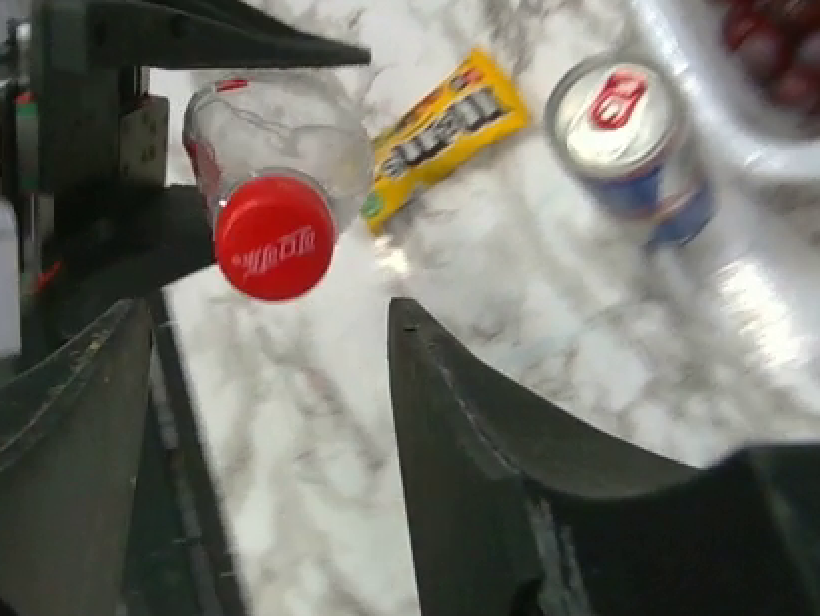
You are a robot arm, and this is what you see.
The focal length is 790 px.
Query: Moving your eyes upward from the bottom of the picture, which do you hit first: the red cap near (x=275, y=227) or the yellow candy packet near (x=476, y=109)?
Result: The red cap
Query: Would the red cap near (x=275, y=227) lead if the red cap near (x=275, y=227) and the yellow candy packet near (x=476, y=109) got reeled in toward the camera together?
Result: Yes
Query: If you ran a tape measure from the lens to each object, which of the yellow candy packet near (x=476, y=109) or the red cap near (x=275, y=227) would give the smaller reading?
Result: The red cap
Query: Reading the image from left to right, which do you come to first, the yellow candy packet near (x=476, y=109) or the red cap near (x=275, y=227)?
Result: The red cap
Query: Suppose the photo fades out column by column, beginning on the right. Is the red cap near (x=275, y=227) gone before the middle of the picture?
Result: No
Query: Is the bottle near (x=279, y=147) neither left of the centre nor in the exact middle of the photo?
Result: No
